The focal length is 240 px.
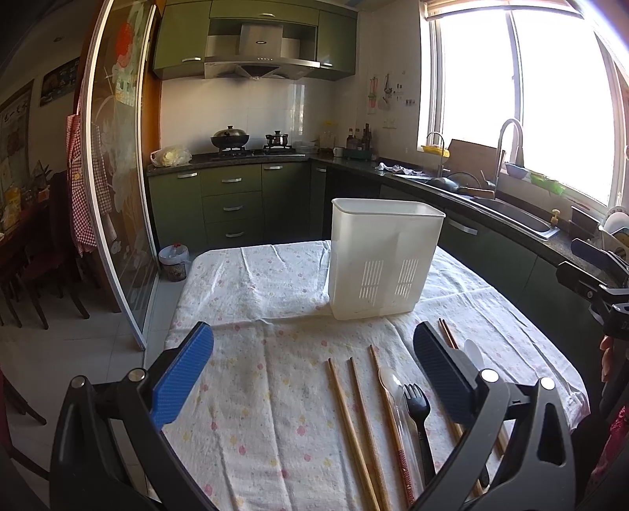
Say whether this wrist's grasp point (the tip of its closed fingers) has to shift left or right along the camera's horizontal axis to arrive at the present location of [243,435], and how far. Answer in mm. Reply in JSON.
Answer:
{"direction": "left", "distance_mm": 65}

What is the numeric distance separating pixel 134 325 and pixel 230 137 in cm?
148.2

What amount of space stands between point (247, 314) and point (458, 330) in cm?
31.8

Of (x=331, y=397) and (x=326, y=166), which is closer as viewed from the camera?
(x=331, y=397)

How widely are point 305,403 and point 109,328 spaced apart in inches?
60.99

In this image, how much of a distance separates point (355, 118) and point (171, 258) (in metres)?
1.969

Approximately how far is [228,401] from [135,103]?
175.4 centimetres

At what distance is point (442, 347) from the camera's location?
3.22 inches

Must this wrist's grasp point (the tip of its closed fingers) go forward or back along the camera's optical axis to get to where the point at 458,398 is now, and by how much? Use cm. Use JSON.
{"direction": "back", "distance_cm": 6.9}

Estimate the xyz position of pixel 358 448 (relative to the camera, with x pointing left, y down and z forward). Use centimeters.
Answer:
(-4.1, 17.3, 16.6)

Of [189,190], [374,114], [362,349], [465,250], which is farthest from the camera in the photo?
[374,114]

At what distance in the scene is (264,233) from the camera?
198.9 centimetres

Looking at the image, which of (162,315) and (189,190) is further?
(189,190)

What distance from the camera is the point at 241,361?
0.850 feet

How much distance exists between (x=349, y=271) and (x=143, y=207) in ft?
5.444

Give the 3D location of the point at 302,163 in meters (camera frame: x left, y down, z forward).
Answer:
(0.080, -0.747, 1.827)

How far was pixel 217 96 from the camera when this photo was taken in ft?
5.683

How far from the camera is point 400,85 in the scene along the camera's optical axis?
144.1 cm

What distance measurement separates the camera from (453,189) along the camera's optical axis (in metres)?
0.946

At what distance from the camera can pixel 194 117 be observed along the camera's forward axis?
1735mm

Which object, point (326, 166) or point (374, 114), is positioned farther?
point (374, 114)

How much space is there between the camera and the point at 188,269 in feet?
5.392

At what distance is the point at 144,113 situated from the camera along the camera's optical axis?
4.003 feet

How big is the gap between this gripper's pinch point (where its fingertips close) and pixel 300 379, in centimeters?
15.1

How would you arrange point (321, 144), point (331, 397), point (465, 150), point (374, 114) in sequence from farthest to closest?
point (321, 144)
point (374, 114)
point (465, 150)
point (331, 397)

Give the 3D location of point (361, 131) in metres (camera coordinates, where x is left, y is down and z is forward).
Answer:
(-0.440, -1.127, 1.926)

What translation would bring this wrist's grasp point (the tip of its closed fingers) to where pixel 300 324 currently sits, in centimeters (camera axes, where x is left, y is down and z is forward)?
(1.6, 5.6, 19.1)
